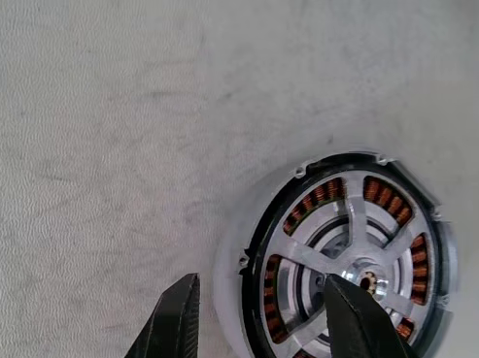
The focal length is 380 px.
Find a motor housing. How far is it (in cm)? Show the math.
Location: (239, 291)
Endpoints: (226, 338), (439, 211)
Span in pixels = √((439 − 226)² + (338 − 211)²) = 248 px
Real span ≈ 9.6 cm
Depth = focal length × real span ÷ span in pixels = 380 × 9.6 ÷ 248 = 14.7 cm
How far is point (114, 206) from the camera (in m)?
0.141
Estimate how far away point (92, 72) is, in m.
0.137
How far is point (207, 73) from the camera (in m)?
0.152
